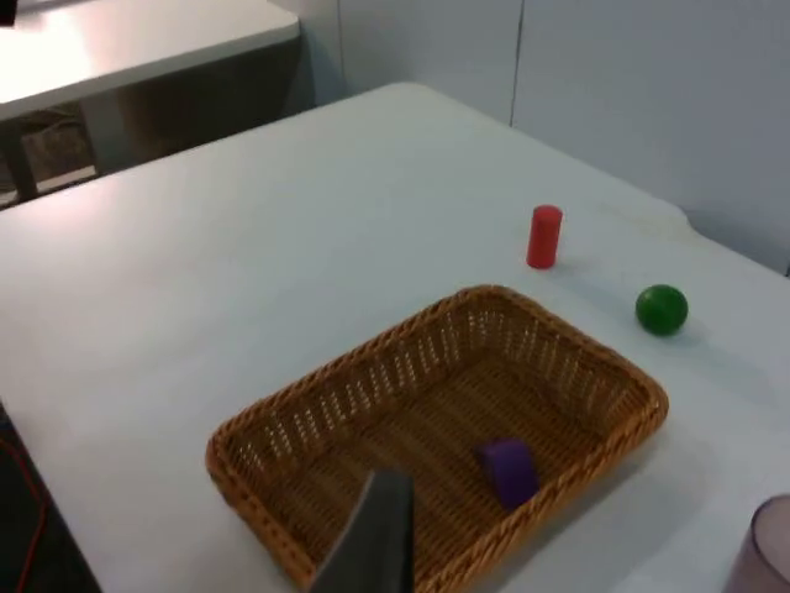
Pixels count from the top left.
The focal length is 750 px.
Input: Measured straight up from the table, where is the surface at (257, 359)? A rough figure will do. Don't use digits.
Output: zero inches
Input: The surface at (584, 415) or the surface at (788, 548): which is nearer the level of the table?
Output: the surface at (584, 415)
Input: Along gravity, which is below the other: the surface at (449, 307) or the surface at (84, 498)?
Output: the surface at (84, 498)
